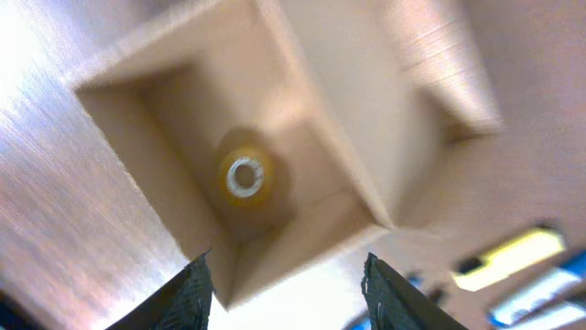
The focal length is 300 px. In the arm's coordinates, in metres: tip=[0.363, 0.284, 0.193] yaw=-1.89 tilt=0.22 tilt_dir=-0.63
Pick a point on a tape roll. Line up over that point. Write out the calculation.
Tape roll: pixel (245, 177)
Going straight down, the gripper lands at: (277, 153)
Gap right in the picture ≈ -0.031 m
Gap up in the picture ≈ -0.023 m
Picture right, in the arm's axes = (cos(yaw), sin(yaw)) = (cos(-1.89), sin(-1.89)) = (-0.314, -0.949)
Picture up, in the arm's axes = (-sin(yaw), cos(yaw)) = (0.949, -0.314)
Move = gap right × picture right + gap up × picture up = -0.031 × (-0.314, -0.949) + (-0.023) × (0.949, -0.314) = (-0.012, 0.037) m
New position = tip + move = (0.363, 0.284) + (-0.012, 0.037) = (0.351, 0.321) m
Distance to move = √((-0.012)² + 0.037²) = 0.039 m
Already lined up (within 0.02 m)? 0.039 ≥ 0.02, so no
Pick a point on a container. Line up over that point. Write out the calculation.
Container: pixel (166, 120)
Going straight down, the gripper lands at: (277, 153)
Gap right in the picture ≈ -0.106 m
Gap up in the picture ≈ 0.032 m
Picture right, in the arm's axes = (cos(yaw), sin(yaw)) = (cos(-1.89), sin(-1.89)) = (-0.314, -0.949)
Picture up, in the arm's axes = (-sin(yaw), cos(yaw)) = (0.949, -0.314)
Move = gap right × picture right + gap up × picture up = -0.106 × (-0.314, -0.949) + 0.032 × (0.949, -0.314) = (0.064, 0.091) m
New position = tip + move = (0.363, 0.284) + (0.064, 0.091) = (0.427, 0.375) m
Distance to move = √(0.064² + 0.091²) = 0.111 m
Already lined up (within 0.02 m)? 0.111 ≥ 0.02, so no
